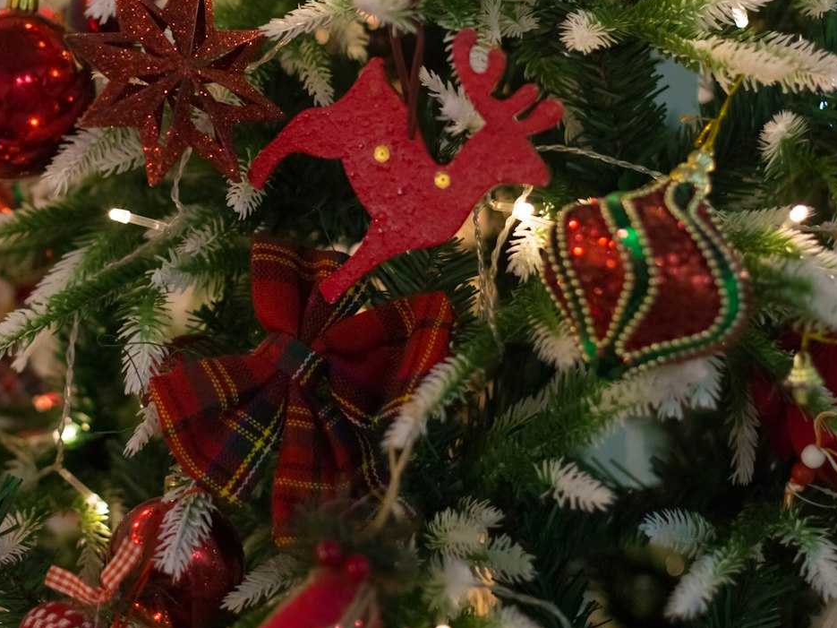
The plaid tartan bow @ column 299, row 385 is approximately 4.7 inches in width.
In real life, the red reindeer ornament @ column 406, row 159 is about 4.7 inches long.
